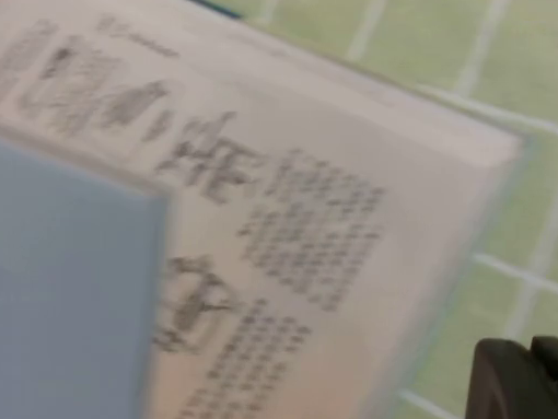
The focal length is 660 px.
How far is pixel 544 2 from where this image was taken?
0.249 meters

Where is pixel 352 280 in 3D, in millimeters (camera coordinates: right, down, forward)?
(24, 23, 215)

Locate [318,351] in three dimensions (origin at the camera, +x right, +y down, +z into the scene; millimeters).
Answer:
(13, 45, 208)

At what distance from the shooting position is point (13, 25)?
309 millimetres

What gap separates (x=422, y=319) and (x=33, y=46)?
0.209m

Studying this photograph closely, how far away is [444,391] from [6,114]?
0.212 metres

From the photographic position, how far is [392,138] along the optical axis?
233 mm

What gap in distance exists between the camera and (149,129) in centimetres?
26.3

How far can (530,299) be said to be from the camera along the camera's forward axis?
214 millimetres

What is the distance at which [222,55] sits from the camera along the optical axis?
269 mm

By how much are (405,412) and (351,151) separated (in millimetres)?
90

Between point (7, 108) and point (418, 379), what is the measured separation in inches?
8.09

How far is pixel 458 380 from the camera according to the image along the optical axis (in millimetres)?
211

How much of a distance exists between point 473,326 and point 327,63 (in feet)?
0.382

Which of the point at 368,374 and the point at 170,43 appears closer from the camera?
the point at 368,374

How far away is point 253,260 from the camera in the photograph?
0.745 ft

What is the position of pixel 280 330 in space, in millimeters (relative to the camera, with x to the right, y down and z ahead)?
(1, 40, 214)

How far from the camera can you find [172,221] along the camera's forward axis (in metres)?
0.242

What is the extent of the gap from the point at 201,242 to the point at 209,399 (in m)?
0.056
